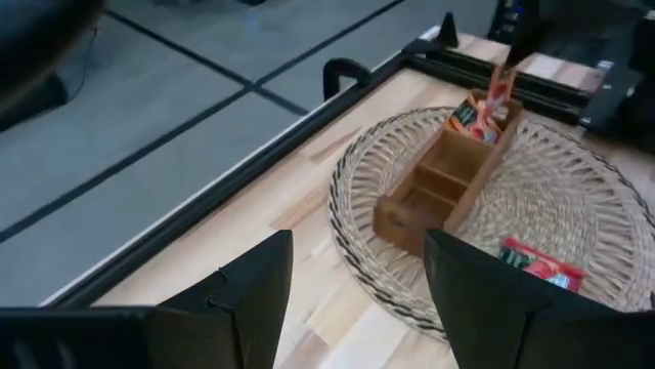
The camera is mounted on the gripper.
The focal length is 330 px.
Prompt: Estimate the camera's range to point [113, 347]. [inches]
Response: 1.4

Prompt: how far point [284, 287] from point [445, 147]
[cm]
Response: 38.9

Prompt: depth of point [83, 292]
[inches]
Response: 13.8

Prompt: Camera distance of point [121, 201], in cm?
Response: 156.0

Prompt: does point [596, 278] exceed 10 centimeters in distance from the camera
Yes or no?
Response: Yes

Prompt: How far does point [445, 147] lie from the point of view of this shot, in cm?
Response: 43.6

